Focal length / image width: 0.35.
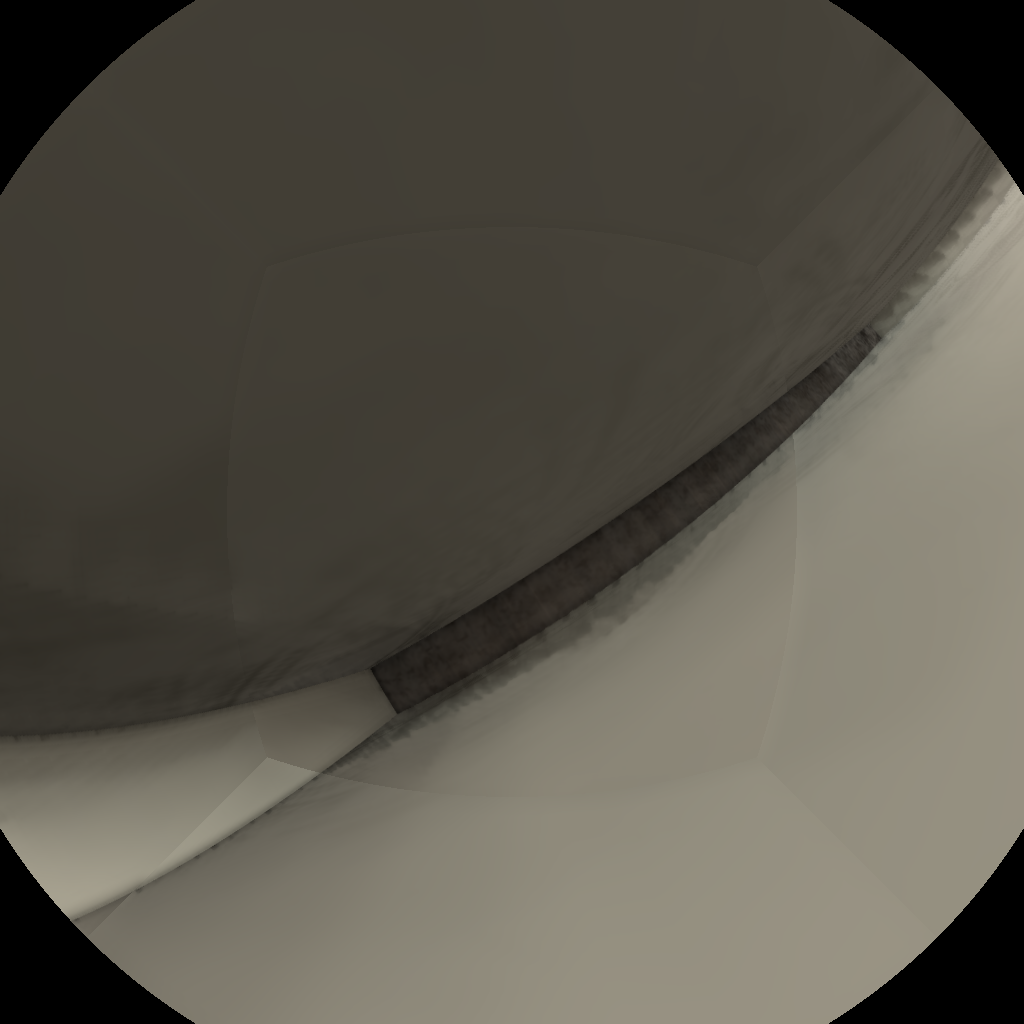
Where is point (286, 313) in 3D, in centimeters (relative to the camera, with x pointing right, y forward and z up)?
(-5.1, 6.2, 4.5)

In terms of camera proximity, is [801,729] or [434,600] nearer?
[801,729]

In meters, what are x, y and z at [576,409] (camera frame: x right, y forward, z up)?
(0.038, 0.206, 0.060)

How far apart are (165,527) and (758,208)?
0.28m

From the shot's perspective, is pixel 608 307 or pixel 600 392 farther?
pixel 600 392

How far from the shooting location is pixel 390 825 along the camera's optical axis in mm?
160

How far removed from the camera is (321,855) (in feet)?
0.44

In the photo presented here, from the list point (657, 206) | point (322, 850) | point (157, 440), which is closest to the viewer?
point (157, 440)

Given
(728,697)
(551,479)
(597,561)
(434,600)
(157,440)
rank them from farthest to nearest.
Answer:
(597,561), (434,600), (551,479), (728,697), (157,440)

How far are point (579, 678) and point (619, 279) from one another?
30.1 centimetres

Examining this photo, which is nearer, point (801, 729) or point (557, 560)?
point (801, 729)

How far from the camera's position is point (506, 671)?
617mm

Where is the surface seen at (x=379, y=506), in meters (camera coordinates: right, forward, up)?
(-0.065, 0.170, 0.003)

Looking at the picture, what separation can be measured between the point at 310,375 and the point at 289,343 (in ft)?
0.04

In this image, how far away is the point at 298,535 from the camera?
5.71 inches

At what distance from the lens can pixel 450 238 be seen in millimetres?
69

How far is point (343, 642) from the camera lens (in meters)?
0.41

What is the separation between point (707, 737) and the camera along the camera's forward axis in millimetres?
102

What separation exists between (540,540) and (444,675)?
24.39 inches

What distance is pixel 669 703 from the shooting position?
0.490ft

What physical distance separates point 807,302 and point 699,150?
366 mm

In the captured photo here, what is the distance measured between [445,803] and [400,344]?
0.779ft

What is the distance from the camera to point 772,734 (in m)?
0.08
